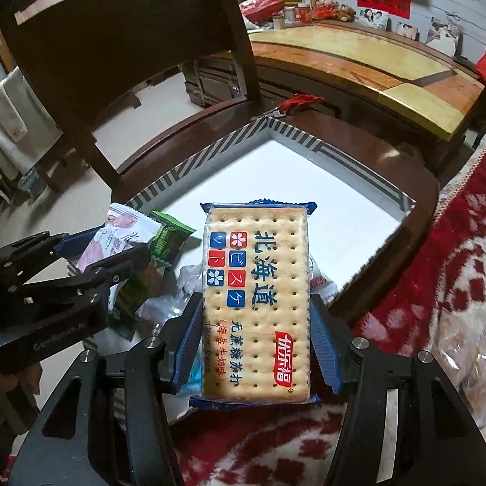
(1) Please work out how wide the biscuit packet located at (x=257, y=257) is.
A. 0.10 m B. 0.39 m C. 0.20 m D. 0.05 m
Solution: D
